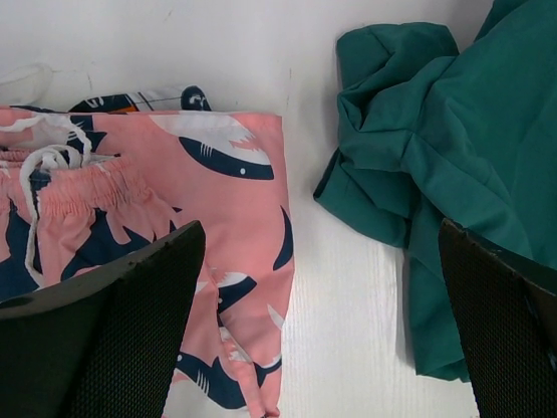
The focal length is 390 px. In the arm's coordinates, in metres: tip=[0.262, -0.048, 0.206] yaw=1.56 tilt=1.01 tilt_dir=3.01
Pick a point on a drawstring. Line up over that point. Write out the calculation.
Drawstring: at (50, 157)
Where the gripper would land: (282, 227)
Error right in the picture ≈ -0.140 m
Error up in the picture ≈ 0.040 m
Picture right, in the arm's axes = (cos(yaw), sin(yaw)) = (cos(1.56), sin(1.56)) = (0.011, 1.000)
Picture up, in the arm's axes = (-sin(yaw), cos(yaw)) = (-1.000, 0.011)
Move = error right × picture right + error up × picture up = -0.140 × (0.011, 1.000) + 0.040 × (-1.000, 0.011) = (-0.042, -0.140) m
Target = tip + move = (0.262, -0.048) + (-0.042, -0.140) = (0.220, -0.188) m
Length of the move = √((-0.042)² + (-0.140)²) = 0.146 m
Lined up already (within 0.02 m)? 0.146 ≥ 0.02, so no
